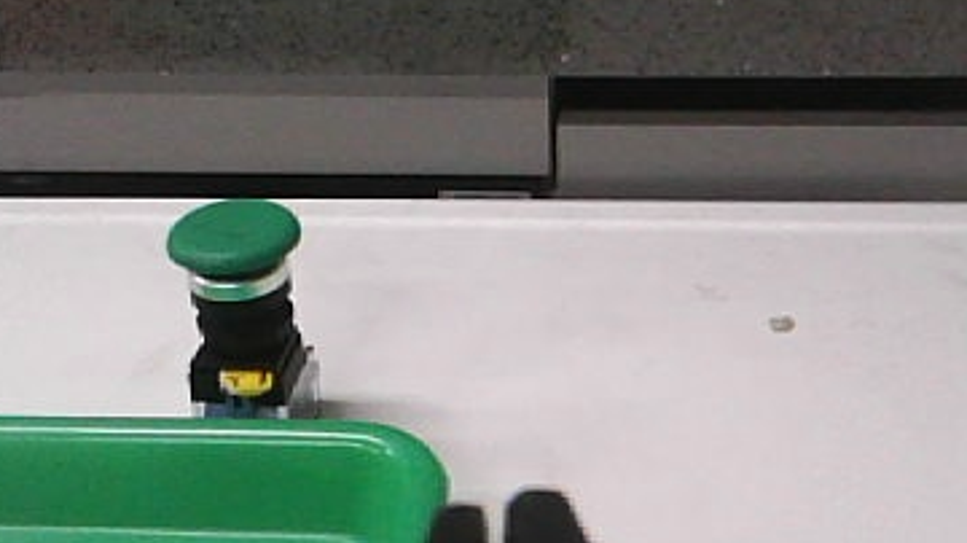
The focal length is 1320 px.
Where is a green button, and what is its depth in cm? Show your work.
Pixel: (232, 240)
Edge pixels: (170, 239), (299, 239)
Span in pixels = 299 - 170 = 129 px
Actual span ~ 3.6 cm
Depth = focal length * actual span / span in pixels = 1320 * 3.6 / 129 = 36.8 cm
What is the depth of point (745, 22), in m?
0.497
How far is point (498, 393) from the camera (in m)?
0.437
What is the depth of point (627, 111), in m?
0.548
